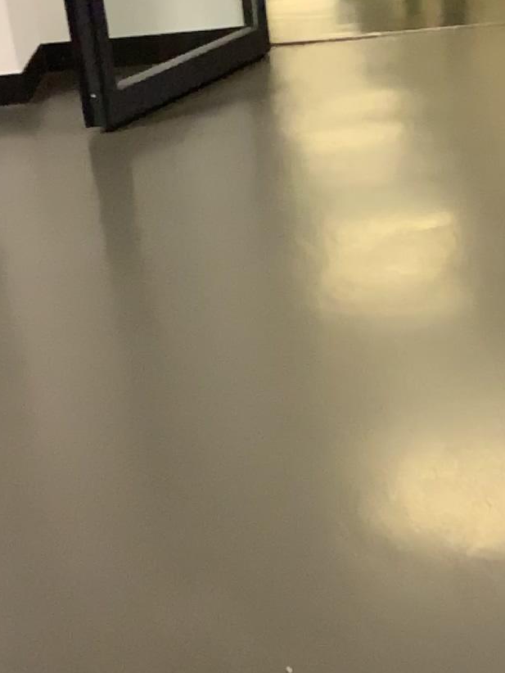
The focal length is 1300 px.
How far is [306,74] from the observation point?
157 inches

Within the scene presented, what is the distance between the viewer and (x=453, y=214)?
9.02 ft

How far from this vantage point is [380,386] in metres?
2.05

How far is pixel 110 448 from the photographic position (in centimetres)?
196

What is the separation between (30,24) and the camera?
406 cm

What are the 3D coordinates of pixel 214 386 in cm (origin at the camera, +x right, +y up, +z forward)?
(-6, -8, 211)

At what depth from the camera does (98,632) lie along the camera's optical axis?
1.55 m

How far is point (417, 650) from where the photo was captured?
1.45 m

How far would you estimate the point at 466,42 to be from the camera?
419cm

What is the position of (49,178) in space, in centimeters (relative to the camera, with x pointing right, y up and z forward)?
(-50, 39, 327)

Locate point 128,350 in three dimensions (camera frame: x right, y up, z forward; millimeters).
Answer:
(-213, -23, 2282)

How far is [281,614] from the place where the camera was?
1.55m

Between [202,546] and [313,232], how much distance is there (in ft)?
3.78
